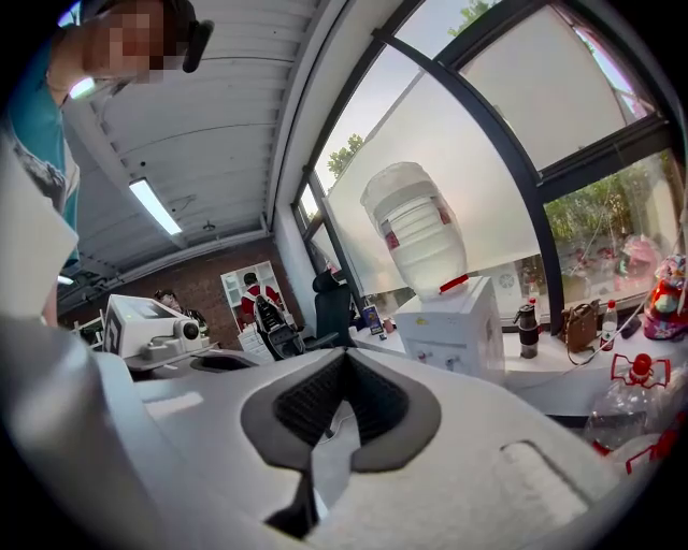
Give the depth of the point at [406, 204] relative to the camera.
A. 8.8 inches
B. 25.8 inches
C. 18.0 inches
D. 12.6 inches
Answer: C
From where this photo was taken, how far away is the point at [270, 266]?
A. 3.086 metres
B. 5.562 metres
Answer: A
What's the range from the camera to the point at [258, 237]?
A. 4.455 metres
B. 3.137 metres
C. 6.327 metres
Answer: B
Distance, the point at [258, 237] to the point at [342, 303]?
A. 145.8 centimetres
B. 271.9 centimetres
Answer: B
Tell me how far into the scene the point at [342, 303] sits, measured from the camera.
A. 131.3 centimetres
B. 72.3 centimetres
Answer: A
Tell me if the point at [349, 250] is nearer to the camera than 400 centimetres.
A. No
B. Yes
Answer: B
